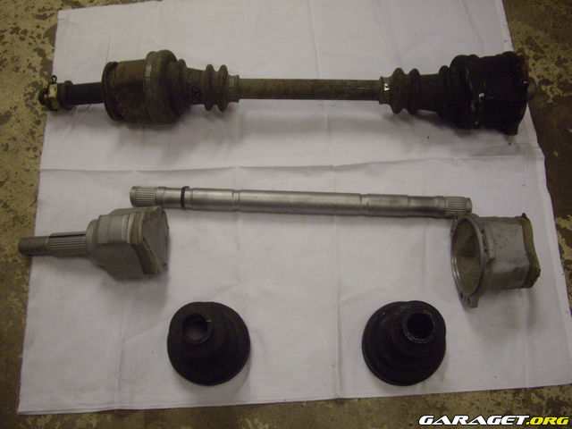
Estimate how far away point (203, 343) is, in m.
0.603
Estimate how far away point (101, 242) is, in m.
0.661
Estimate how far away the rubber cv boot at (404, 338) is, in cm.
65.1
